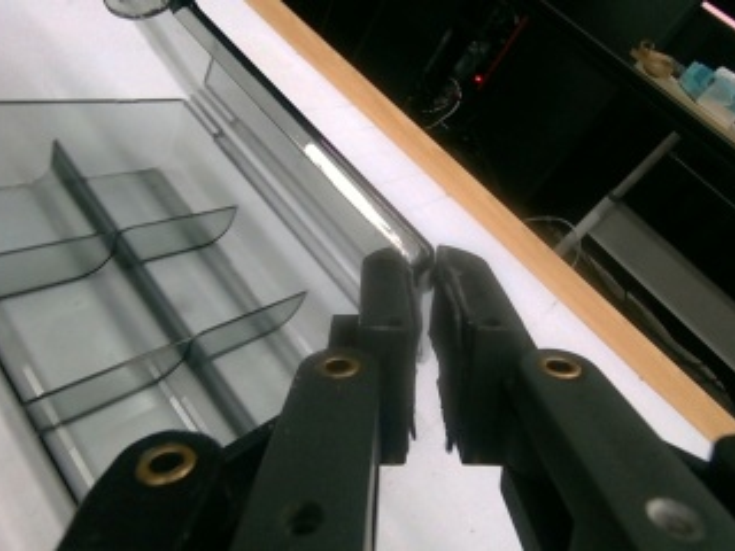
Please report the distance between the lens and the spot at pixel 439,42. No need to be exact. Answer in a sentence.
The distance between the lens and the spot at pixel 439,42 is 60 inches.
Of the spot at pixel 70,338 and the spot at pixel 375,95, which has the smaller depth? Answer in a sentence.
From the camera's viewpoint, the closer of the spot at pixel 70,338 and the spot at pixel 375,95 is the spot at pixel 70,338.
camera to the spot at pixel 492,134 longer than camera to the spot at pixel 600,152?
yes
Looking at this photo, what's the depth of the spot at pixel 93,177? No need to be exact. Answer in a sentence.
The range from the camera to the spot at pixel 93,177 is 10 inches.
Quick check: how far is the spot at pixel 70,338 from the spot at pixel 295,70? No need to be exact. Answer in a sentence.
From the spot at pixel 70,338 to the spot at pixel 295,70 it is 13 inches.
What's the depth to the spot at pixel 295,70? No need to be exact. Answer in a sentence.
From the viewpoint of this photo, the spot at pixel 295,70 is 17 inches away.
